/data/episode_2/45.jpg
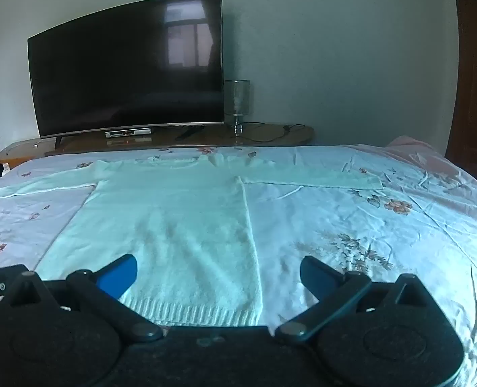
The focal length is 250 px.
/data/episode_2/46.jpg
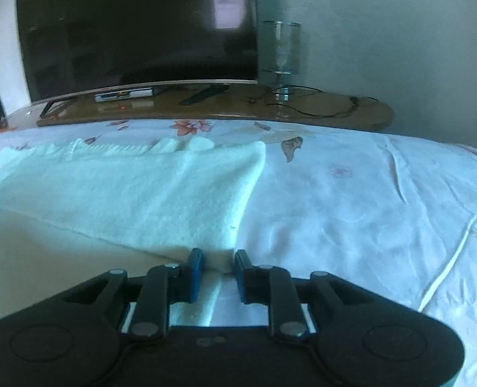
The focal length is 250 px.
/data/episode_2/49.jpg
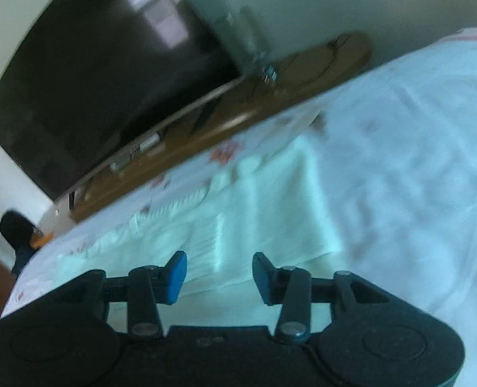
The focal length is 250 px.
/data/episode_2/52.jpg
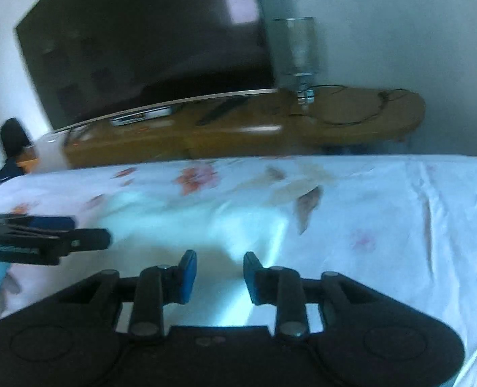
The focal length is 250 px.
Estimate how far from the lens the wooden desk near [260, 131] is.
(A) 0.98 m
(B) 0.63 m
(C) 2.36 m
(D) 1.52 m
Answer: B
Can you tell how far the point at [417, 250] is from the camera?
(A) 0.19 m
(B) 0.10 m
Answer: A
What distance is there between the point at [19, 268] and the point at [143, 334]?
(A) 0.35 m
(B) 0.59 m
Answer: A
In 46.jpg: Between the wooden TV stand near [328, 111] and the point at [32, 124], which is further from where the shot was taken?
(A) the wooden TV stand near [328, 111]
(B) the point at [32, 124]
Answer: B
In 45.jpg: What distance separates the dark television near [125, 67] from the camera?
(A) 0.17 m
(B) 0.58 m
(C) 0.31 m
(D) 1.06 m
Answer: D
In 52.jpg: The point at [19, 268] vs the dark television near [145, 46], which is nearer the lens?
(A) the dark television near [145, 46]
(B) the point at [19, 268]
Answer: B
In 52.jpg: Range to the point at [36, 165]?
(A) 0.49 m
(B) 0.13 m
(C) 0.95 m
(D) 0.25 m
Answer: C
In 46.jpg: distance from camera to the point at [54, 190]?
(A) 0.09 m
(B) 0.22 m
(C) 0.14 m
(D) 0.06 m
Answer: B
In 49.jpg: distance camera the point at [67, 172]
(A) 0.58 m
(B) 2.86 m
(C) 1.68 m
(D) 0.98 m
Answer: D
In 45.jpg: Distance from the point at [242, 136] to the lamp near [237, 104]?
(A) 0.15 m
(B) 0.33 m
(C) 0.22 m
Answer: C
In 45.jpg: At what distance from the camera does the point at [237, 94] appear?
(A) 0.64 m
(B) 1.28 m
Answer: B
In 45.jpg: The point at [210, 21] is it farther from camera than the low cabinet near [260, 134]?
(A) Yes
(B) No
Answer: B
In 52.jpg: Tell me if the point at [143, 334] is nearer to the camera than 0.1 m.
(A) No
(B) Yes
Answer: B
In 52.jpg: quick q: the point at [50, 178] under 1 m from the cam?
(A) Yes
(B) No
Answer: A
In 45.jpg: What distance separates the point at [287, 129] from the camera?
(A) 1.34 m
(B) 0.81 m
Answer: A
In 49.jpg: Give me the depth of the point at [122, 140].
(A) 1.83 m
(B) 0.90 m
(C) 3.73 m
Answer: B
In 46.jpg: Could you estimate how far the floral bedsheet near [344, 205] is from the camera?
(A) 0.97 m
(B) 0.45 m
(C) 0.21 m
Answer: C
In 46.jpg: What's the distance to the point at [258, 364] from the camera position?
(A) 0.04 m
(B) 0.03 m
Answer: A
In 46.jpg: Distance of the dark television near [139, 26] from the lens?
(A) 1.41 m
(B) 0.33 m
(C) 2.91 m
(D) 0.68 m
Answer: D
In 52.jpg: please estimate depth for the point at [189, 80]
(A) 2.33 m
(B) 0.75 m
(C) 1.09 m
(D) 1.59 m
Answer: B
